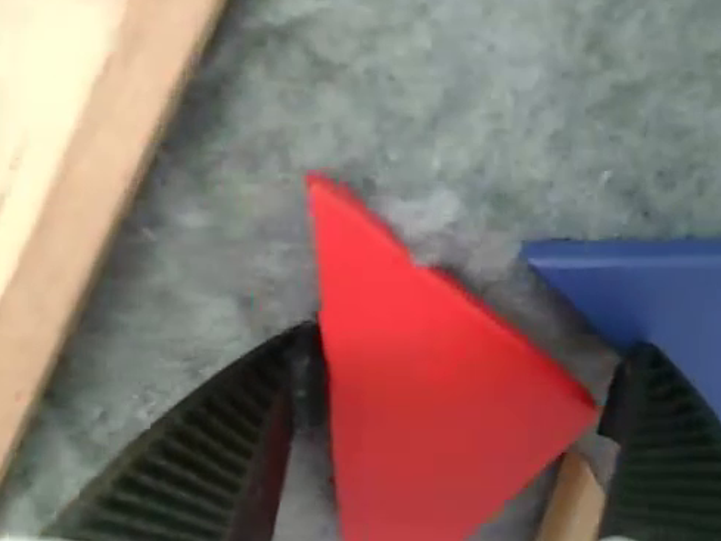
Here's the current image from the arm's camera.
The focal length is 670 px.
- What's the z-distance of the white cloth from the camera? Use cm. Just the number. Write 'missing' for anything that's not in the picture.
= missing
- Locate the dark blue triangle and estimate the distance from the camera (cm). Write 'missing' for anything that's not in the picture.
= <687, 299>, 12.3 centimetres
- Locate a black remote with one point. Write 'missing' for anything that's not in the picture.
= missing
- Could you estimate how far the grey counter located at <555, 50> is from the camera? Use cm. Just the number. Write 'missing' for anything that's not in the picture.
= 11.4
- Tell me the distance between the camera and point <379, 155>. Use cm. Just the number.
= 11.4
